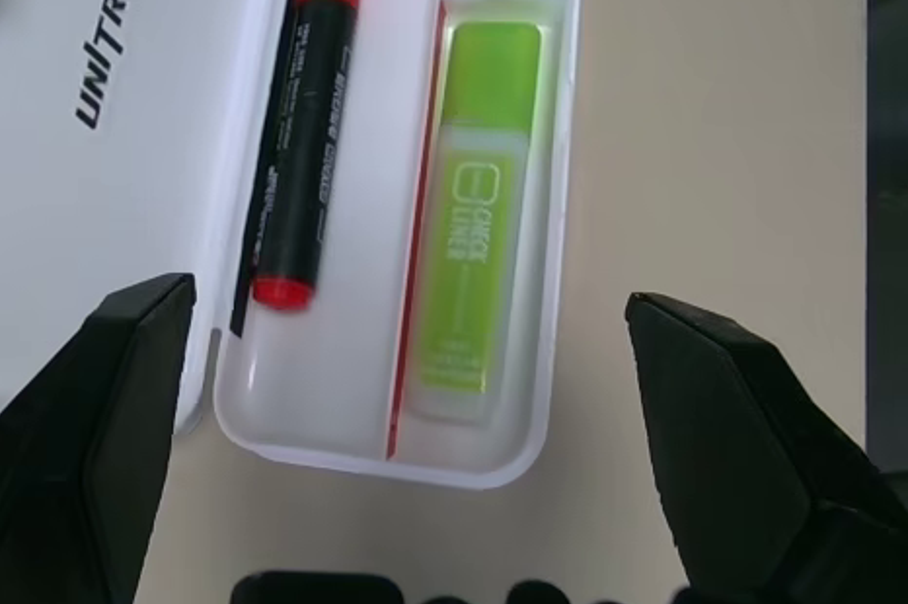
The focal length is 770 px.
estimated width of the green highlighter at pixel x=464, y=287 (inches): 1.0
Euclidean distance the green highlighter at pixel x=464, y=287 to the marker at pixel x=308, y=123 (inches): 2.6
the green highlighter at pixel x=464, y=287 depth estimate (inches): 7.9
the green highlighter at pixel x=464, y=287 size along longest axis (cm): 11.4
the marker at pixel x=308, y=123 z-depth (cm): 21.8
